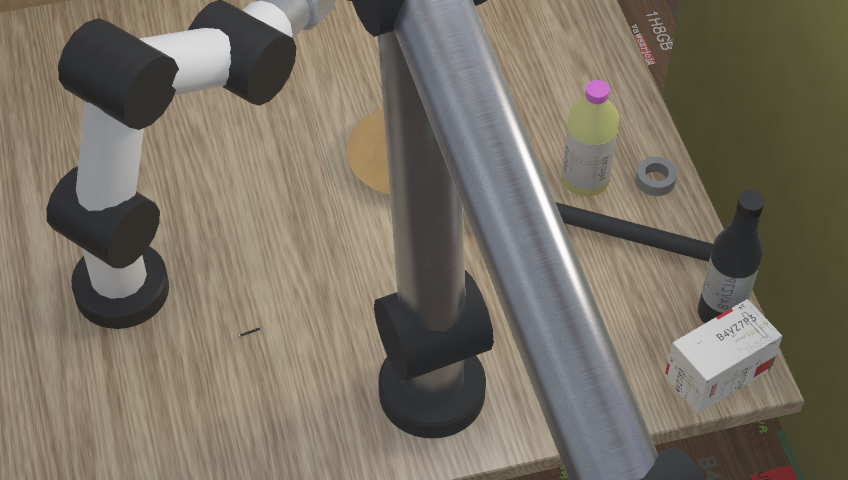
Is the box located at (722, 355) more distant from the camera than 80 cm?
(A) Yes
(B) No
(A)
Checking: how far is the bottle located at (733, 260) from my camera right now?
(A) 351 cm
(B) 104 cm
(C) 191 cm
(C)
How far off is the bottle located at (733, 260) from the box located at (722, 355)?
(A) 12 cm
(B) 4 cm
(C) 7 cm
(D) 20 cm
(A)
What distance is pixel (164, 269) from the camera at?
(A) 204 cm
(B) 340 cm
(A)
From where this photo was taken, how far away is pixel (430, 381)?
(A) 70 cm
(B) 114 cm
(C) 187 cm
(C)
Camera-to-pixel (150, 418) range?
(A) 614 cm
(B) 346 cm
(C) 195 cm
(C)
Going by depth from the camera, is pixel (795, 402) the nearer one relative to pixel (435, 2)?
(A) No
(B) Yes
(A)
